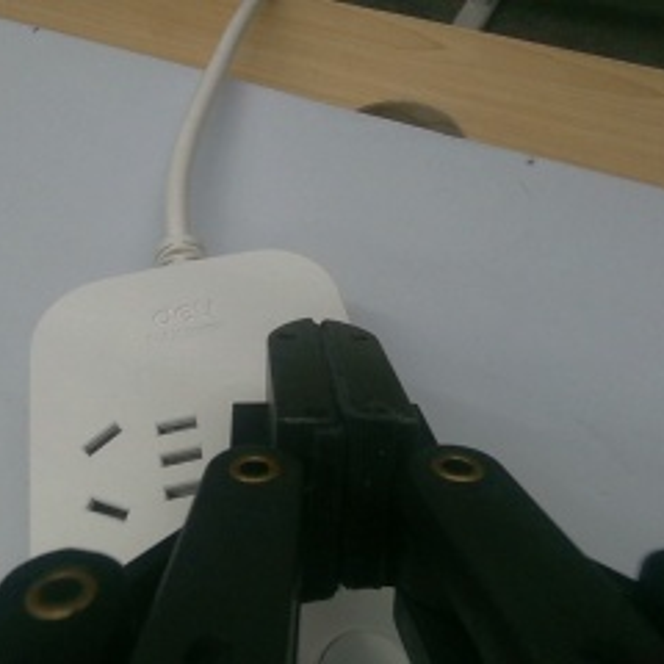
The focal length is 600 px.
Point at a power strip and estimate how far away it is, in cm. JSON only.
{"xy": [136, 374], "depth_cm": 11.9}
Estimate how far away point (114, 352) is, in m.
0.122
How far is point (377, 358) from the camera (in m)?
0.089
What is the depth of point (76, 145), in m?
0.202
